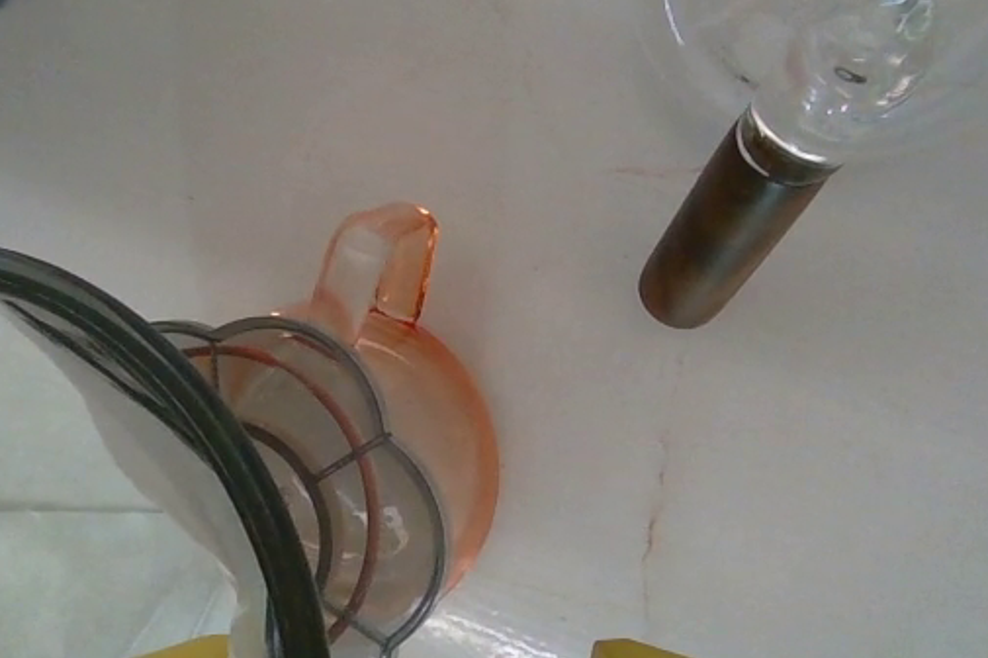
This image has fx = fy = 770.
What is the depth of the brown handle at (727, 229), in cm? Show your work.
Real size ≈ 2.0 cm
Endpoints: (685, 201), (765, 255)
Apparent size = sqrt((765 - 685)^2 + (255 - 201)^2) = 97 px
Depth = focal length * real size / apparent size = 770 * 2.0 / 97 = 15.9 cm
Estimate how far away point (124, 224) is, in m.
0.27
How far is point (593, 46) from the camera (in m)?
0.23
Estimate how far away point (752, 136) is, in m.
0.14
